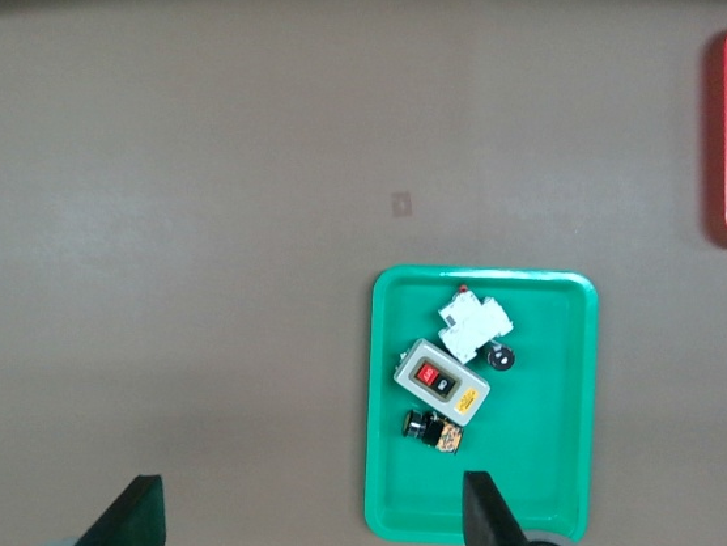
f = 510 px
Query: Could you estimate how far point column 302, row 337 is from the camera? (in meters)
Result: ~0.627 m
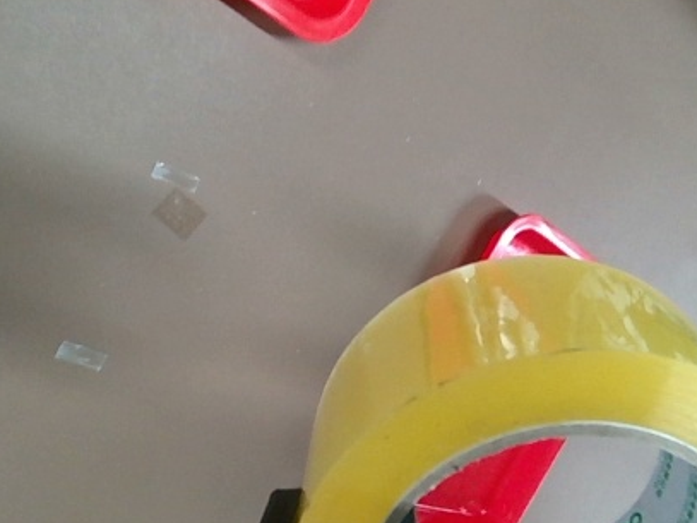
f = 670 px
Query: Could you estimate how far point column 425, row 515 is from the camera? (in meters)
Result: ~0.705 m
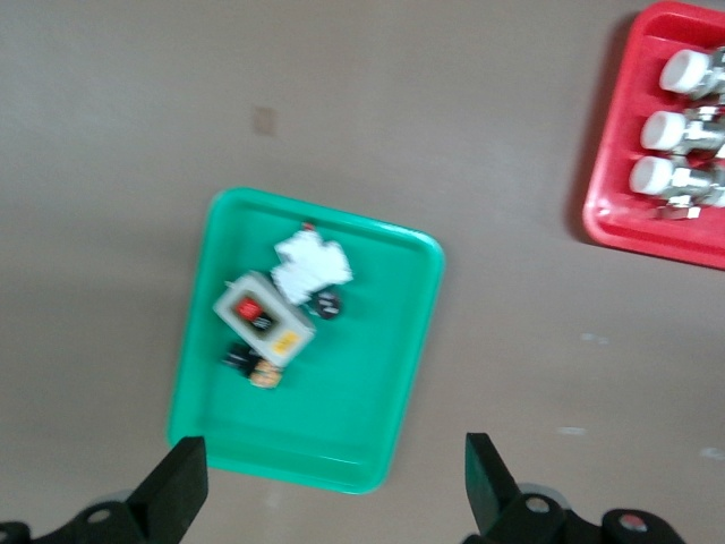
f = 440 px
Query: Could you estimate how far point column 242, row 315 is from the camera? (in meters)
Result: ~0.467 m
